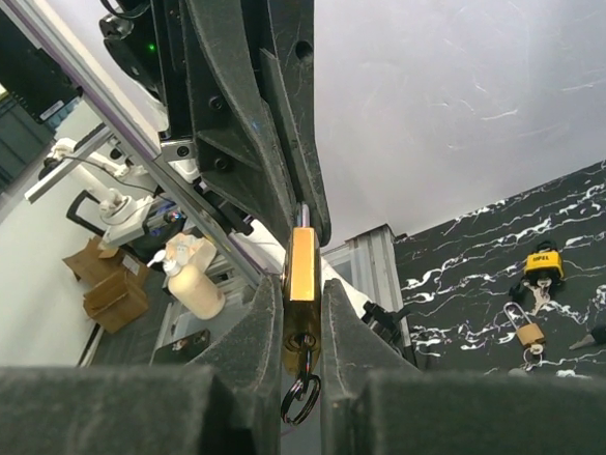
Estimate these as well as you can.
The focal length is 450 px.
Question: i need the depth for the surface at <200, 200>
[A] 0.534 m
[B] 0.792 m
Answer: A

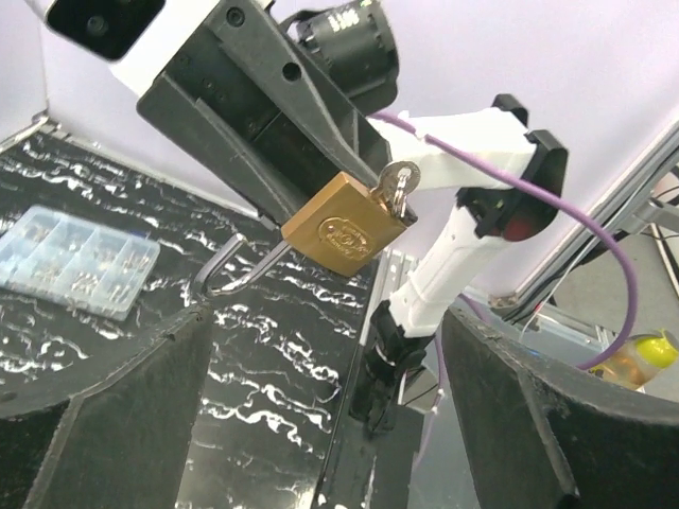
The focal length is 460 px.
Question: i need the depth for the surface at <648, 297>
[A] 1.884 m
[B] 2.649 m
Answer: B

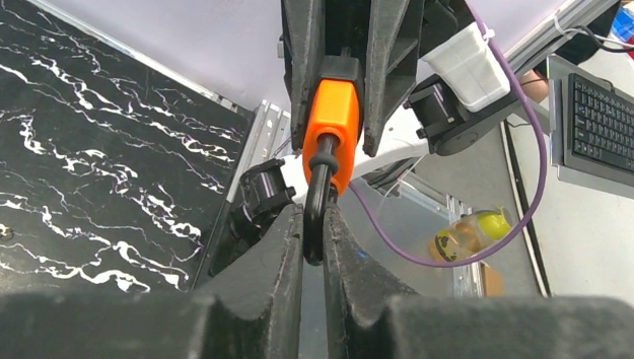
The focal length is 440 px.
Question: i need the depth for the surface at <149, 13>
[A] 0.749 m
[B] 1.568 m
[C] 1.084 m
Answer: A

